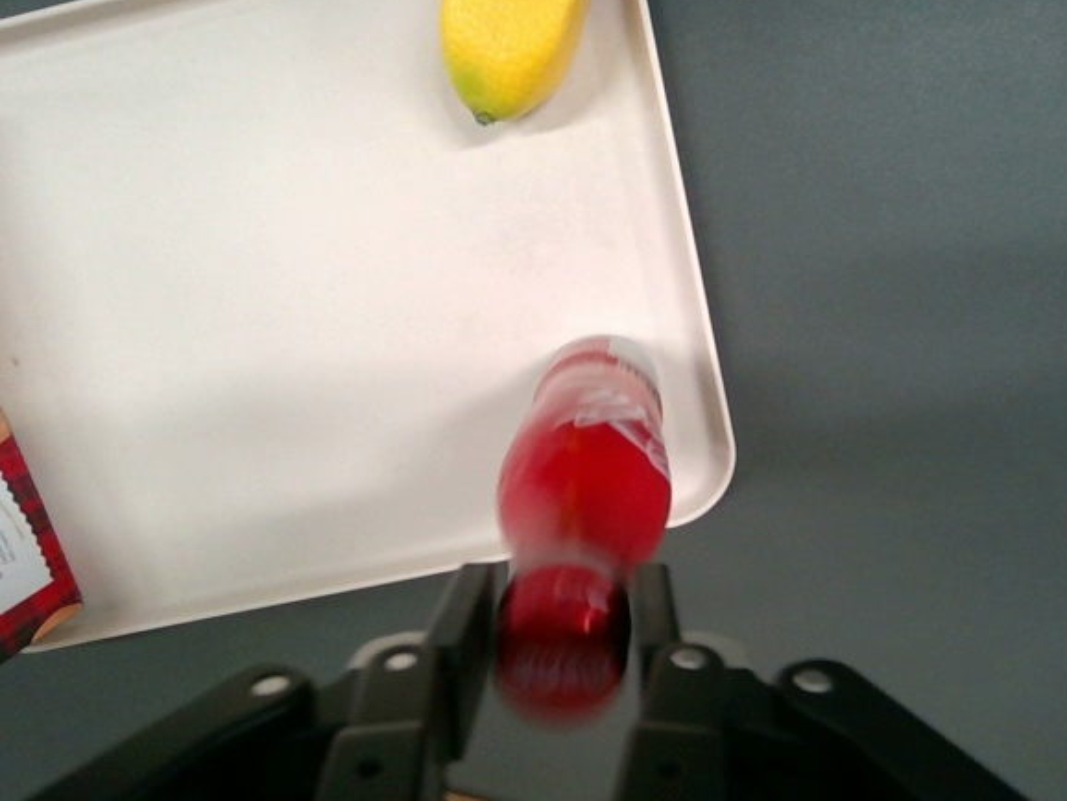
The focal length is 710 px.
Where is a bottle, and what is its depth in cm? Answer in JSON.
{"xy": [584, 495], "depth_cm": 16.1}
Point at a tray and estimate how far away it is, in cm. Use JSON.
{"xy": [292, 285], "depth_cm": 30.1}
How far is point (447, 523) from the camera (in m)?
0.32
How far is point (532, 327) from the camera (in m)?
0.30
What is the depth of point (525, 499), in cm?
16.7
